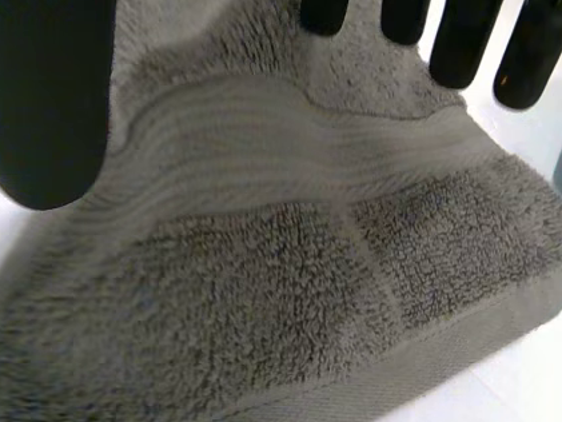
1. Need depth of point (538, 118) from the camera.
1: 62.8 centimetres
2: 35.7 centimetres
2: 35.7 centimetres
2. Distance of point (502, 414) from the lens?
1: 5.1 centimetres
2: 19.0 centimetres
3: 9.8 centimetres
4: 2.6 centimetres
2: 19.0 centimetres
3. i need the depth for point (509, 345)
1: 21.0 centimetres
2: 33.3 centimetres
1: 21.0 centimetres
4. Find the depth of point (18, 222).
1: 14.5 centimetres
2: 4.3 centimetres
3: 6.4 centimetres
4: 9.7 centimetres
1: 14.5 centimetres
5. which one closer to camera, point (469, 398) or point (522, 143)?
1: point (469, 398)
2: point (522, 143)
1: point (469, 398)
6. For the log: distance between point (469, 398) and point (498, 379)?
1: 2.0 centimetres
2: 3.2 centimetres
1: 2.0 centimetres
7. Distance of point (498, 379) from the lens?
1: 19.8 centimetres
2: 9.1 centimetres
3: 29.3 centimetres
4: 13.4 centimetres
1: 19.8 centimetres
